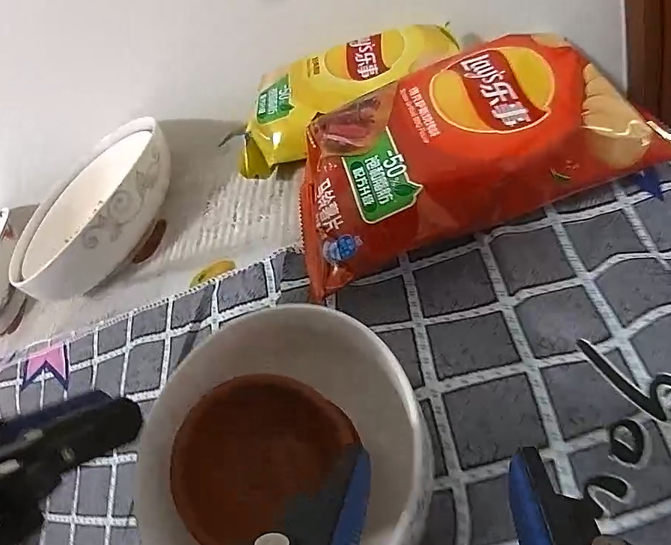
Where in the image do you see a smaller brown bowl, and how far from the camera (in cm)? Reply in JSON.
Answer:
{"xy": [265, 454], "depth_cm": 16.2}

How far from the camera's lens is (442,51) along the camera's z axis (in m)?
0.30

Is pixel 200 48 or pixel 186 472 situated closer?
pixel 186 472

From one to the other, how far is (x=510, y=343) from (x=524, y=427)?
0.04m

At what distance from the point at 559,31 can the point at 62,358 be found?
53.2 cm

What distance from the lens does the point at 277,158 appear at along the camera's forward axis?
32.9 cm

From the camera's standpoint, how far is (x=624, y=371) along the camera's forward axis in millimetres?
155

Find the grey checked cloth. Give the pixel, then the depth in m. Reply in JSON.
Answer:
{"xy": [616, 371], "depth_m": 0.158}

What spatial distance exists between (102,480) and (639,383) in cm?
30.5

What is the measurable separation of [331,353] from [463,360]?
60mm

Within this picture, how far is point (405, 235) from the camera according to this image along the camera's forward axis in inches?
8.31

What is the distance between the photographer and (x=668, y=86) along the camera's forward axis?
0.34 m

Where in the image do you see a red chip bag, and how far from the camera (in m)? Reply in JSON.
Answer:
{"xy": [467, 147], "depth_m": 0.206}

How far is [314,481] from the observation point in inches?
6.10

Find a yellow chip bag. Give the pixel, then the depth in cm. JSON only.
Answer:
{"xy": [339, 87], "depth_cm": 31.7}

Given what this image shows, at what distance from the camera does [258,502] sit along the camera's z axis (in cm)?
15.2

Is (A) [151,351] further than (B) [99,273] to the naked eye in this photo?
No

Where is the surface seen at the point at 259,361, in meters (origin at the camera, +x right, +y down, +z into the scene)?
(-0.033, 0.036, 0.191)

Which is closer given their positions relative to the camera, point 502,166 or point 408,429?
point 408,429

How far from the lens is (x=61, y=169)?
0.47m

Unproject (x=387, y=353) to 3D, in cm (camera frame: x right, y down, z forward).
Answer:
(1.7, 2.6, 14.8)
